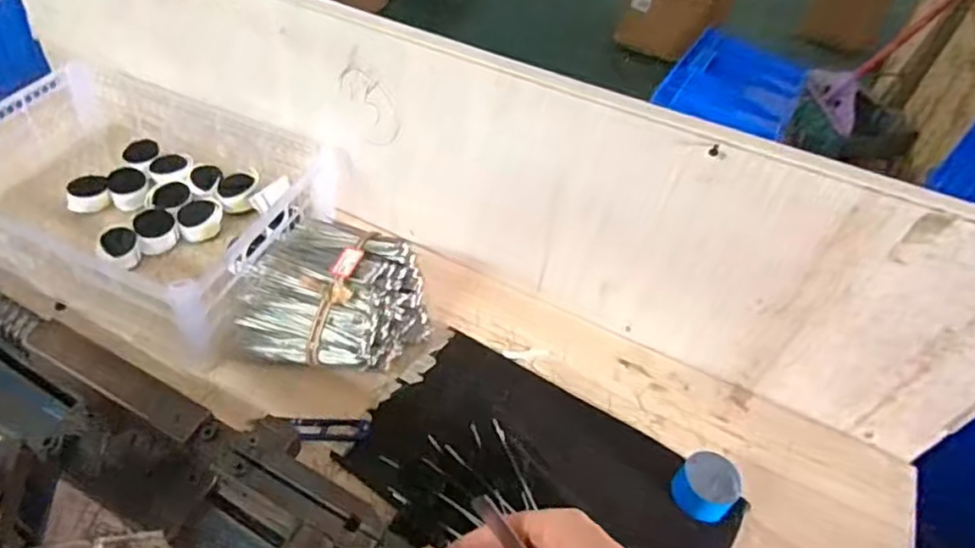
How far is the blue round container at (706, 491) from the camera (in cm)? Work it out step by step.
Endpoints: (727, 458), (685, 514)
Physical size: about 6.2 cm
Size in pixels = sqrt((727 - 685)^2 + (514 - 458)^2) = 70 px
Focal length: about 650 px
Depth = focal length * physical size / size in pixels = 650 * 6.2 / 70 = 57.6 cm
